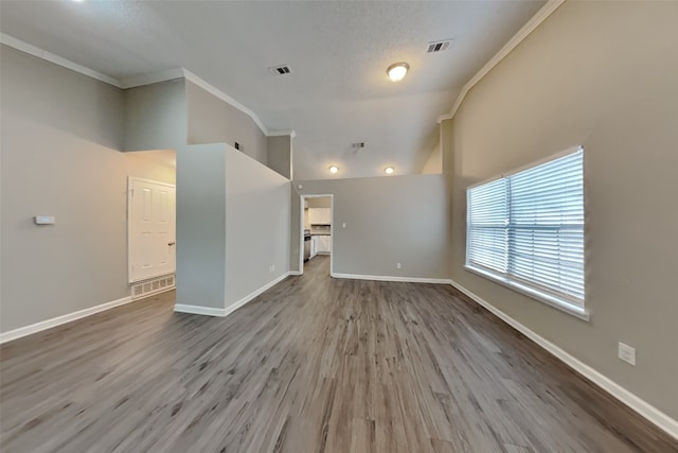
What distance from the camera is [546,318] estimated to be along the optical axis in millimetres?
2219

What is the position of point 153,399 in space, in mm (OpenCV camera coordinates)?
(-1359, 1262, 1553)

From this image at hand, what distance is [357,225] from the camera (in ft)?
16.9

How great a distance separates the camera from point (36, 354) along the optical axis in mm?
2088

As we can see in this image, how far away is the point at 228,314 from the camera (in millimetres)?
3029

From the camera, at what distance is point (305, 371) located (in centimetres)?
186

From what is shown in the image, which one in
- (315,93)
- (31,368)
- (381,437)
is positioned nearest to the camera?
(381,437)

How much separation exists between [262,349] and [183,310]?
5.76 feet

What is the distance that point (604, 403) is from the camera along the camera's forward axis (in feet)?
5.02

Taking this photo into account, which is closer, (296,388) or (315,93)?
(296,388)

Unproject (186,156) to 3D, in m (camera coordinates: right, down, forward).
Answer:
(-2.21, -1.02, 3.09)

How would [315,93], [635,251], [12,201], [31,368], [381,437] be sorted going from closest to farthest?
[381,437] < [635,251] < [31,368] < [12,201] < [315,93]

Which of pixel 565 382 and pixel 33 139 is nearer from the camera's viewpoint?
pixel 565 382

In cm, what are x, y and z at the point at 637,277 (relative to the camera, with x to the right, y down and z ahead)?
(214, 36, 152)

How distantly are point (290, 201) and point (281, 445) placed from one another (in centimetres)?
469

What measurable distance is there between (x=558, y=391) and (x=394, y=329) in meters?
1.43

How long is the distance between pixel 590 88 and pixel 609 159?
0.66 metres

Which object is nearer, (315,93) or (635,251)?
(635,251)

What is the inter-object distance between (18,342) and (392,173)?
24.8ft

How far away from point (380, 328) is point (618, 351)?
1942 mm

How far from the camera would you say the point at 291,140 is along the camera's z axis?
554 centimetres

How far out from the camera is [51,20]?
7.54ft

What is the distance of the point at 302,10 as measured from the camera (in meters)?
2.27
